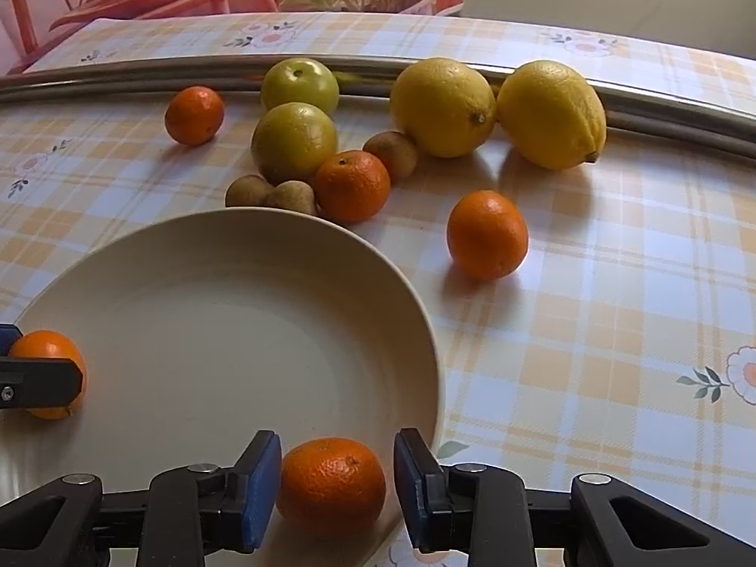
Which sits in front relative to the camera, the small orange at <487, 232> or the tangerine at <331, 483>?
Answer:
the tangerine
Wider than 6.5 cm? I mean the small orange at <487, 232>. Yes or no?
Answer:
no
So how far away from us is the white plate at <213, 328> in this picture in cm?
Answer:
roughly 25.1 cm
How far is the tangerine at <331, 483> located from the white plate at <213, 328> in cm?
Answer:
roughly 12.6 cm
